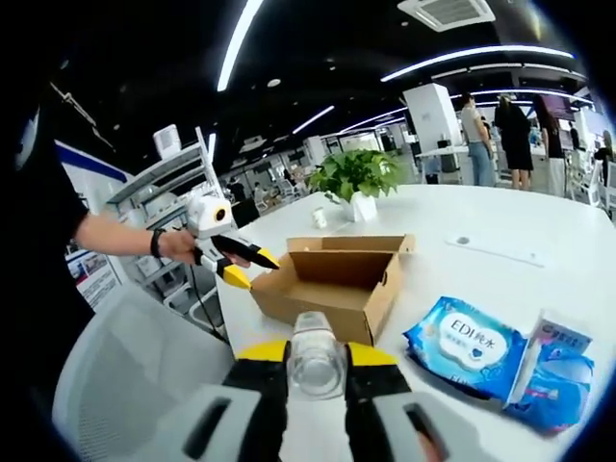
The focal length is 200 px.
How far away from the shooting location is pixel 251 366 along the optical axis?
7.3cm

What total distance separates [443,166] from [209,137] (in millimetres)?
5196

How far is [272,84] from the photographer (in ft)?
8.156

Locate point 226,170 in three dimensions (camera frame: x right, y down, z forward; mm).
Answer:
(-2695, -2312, 5351)

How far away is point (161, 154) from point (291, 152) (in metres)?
4.497

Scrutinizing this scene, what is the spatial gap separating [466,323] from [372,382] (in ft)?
0.809

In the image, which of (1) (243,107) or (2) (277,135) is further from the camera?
(2) (277,135)

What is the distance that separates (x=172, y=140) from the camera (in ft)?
5.542

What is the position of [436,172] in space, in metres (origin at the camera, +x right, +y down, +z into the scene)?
(2.544, -1.590, 3.540)

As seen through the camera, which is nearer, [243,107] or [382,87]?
[243,107]

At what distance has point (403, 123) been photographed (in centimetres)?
489.8

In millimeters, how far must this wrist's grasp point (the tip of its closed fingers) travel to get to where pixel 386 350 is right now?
207

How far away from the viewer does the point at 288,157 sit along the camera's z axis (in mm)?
5682

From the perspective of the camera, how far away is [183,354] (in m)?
0.277

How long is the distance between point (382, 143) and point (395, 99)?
1563mm

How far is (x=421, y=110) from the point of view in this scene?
12.924 ft

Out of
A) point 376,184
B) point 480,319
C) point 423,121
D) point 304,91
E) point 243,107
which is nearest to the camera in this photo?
point 480,319

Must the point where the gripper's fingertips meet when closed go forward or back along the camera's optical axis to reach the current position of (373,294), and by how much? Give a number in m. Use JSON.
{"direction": "forward", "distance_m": 0.146}

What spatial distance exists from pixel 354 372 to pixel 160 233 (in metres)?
0.410

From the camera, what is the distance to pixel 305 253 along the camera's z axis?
0.499 meters

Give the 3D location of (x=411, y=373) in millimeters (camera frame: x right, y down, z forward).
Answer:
(132, 176, 220)

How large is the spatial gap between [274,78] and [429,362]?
373.1 centimetres

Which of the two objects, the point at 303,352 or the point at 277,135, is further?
the point at 277,135

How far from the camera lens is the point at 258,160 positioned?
18.095ft

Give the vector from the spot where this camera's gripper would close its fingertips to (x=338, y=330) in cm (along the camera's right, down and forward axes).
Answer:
(2.5, 8.0, 18.3)

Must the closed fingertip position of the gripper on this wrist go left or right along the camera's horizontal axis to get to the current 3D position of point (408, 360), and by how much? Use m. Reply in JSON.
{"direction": "right", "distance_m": 0.124}

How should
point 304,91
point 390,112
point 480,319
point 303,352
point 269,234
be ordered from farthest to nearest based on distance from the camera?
point 390,112
point 304,91
point 269,234
point 480,319
point 303,352
